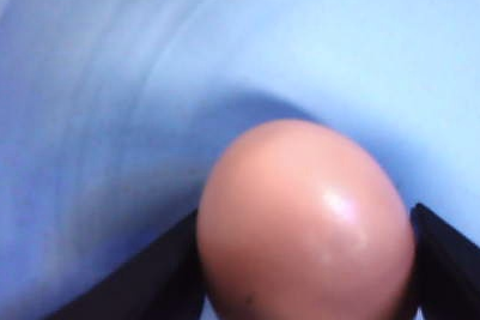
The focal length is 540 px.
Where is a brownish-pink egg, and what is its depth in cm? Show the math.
Pixel: (307, 240)
Opposite edges: (199, 250), (413, 246)
Size in pixels = √((413 - 199)² + (250 - 246)²) = 214 px
Actual size ≈ 4.2 cm
Depth = focal length · actual size / size in pixels = 540 · 4.2 / 214 = 10.6 cm
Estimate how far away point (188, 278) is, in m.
0.103
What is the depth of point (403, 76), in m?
0.140
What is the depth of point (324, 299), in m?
0.098
